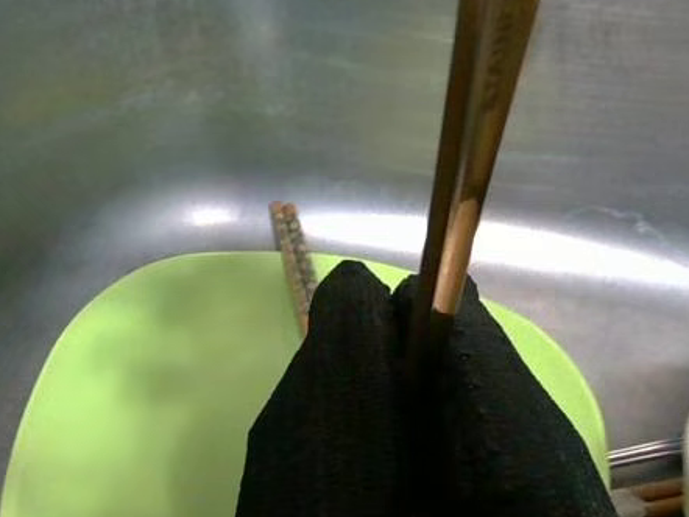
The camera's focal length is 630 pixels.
Estimate, in the real 3D scene, the distance from the spot at pixel (310, 263) to the spot at pixel (131, 168). Round it.
4 inches
Depth ordering question: the spot at pixel (223, 330) in front of the spot at pixel (264, 460) relative to the camera?
no
I want to know how far the spot at pixel (131, 168) is from the camera. Round it.
11 inches
Camera distance of the spot at pixel (310, 263)? Round it.
12 inches
